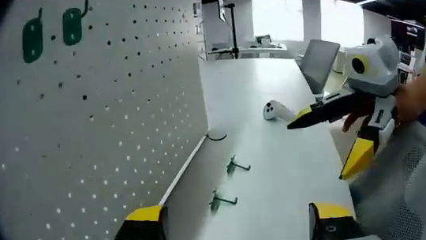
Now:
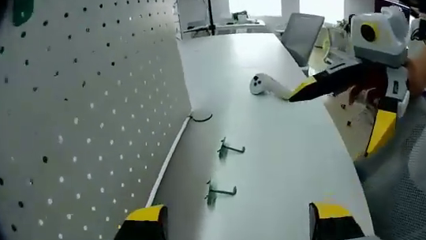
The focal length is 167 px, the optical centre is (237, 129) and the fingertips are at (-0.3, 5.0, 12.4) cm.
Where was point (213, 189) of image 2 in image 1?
[218, 197]
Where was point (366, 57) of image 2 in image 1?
[358, 87]
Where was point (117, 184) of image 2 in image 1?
[129, 192]
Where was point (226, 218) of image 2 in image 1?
[227, 224]
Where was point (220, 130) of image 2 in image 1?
[232, 148]
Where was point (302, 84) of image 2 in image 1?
[300, 113]
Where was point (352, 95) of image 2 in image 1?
[347, 123]
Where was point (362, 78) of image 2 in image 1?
[357, 107]
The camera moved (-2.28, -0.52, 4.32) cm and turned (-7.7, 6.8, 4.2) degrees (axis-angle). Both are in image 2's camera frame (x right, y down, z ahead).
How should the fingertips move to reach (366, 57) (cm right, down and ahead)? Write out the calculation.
Match in image 1: (358, 87)
Lens distortion: too large to triangulate
Depth by eye ≈ 16.1 cm
Right of the camera ≈ 17.6 cm
Down from the camera ≈ -9.8 cm
Offset = (right, down, depth) − fingertips = (17.6, -9.8, 16.1) − (-0.3, 5.0, 12.4) = (17.9, -14.8, 3.7) cm
Between the fingers? no
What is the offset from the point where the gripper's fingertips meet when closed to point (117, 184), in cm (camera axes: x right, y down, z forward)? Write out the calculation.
Match in image 1: (129, 192)
Lens distortion: too large to triangulate
Depth by eye ≈ 16.0 cm
Right of the camera ≈ -14.8 cm
Down from the camera ≈ 6.8 cm
Offset = (right, down, depth) − fingertips = (-14.8, 6.8, 16.0) − (-0.3, 5.0, 12.4) = (-14.5, 1.8, 3.6) cm
Between the fingers? no
